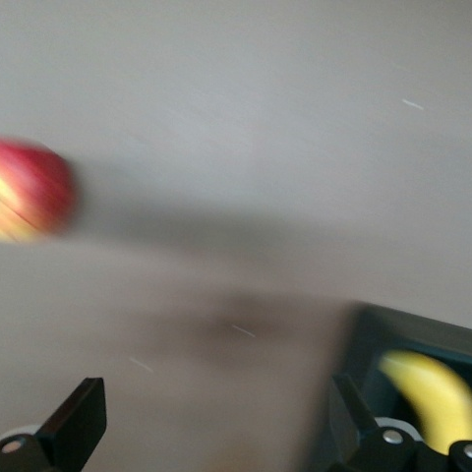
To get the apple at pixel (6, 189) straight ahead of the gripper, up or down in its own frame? up
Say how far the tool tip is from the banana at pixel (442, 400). 0.199 metres
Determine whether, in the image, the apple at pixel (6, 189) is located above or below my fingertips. above
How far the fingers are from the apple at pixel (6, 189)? 0.178 metres
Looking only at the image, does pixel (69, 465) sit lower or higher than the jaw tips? lower
